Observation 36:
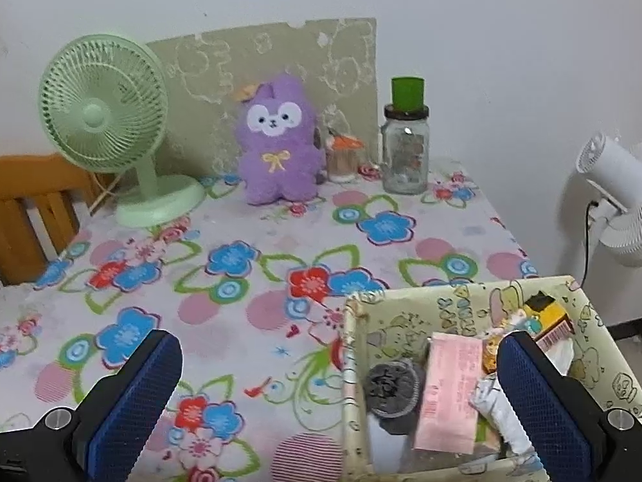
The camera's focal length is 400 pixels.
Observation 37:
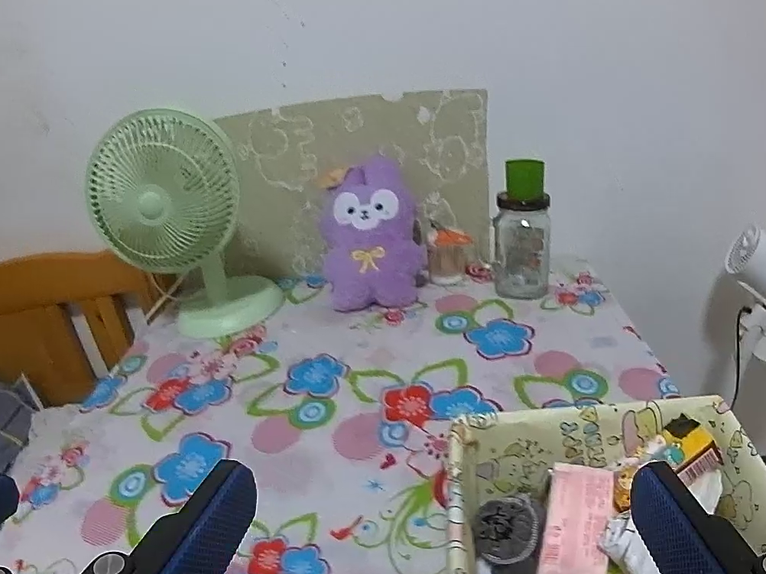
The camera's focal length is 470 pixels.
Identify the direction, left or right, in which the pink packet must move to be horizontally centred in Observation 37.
left
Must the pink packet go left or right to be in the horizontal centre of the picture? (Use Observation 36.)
left
